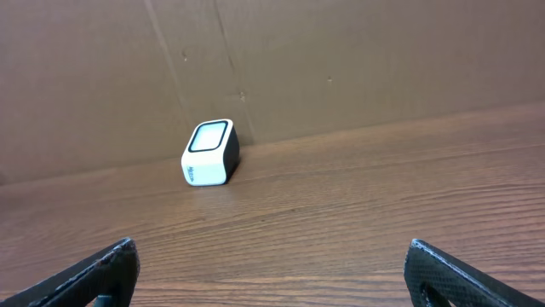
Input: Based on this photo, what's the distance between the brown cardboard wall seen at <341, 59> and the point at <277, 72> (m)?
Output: 0.133 metres
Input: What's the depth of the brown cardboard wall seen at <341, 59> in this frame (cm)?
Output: 55.0 centimetres
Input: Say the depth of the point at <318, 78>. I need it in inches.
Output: 22.6 inches
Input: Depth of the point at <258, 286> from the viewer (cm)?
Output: 30.5 centimetres
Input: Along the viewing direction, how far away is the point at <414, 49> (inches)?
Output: 20.6 inches
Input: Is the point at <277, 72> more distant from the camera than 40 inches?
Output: nope
